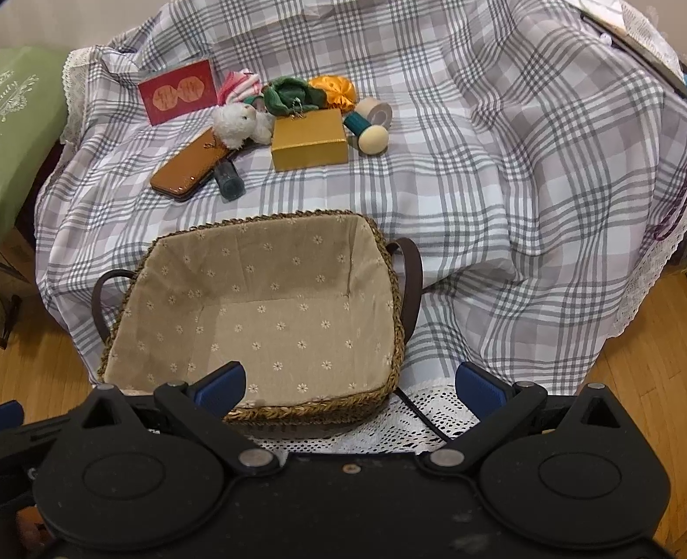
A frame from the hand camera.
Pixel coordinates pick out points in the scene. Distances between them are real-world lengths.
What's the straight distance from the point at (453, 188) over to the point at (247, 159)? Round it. 25 cm.
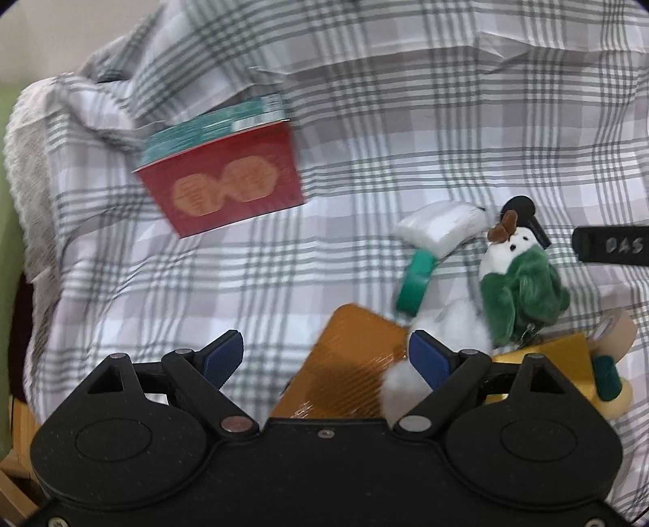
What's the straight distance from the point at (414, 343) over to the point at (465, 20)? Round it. 26 cm.
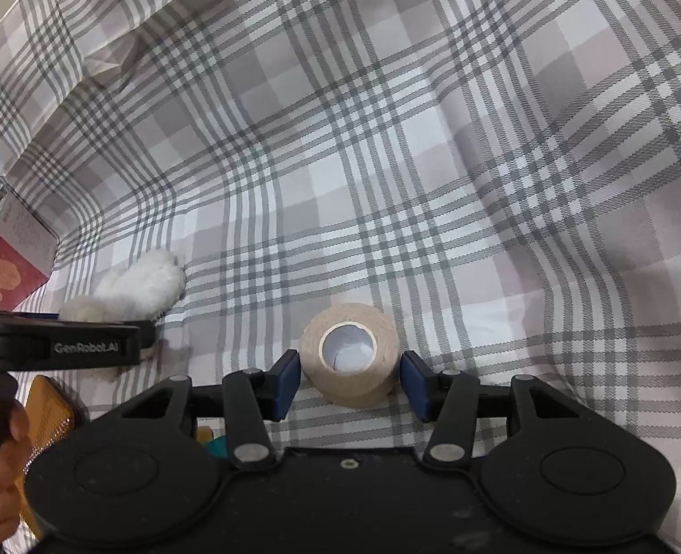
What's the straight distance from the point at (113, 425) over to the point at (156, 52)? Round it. 23 cm.
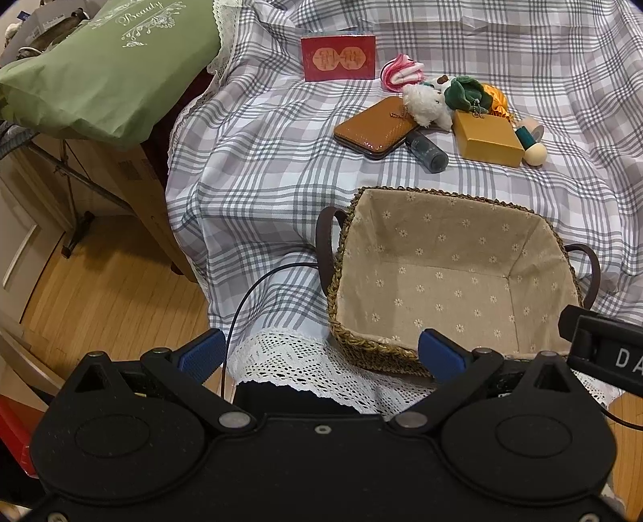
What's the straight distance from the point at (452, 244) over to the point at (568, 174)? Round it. 23 cm.
